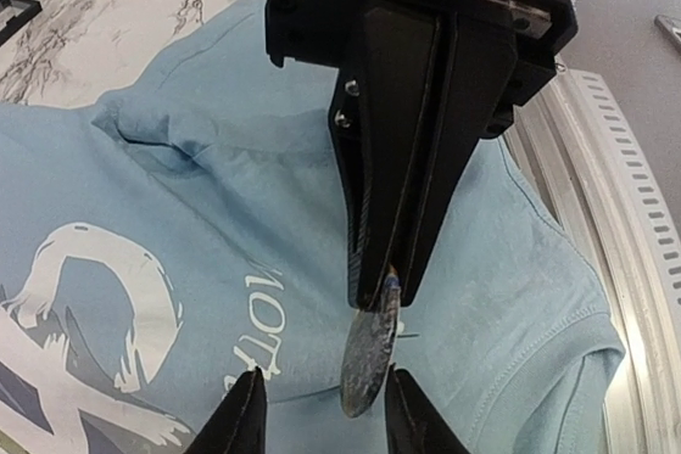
Figure out whether the fabric at (137, 247) lies left or right of the hand. left
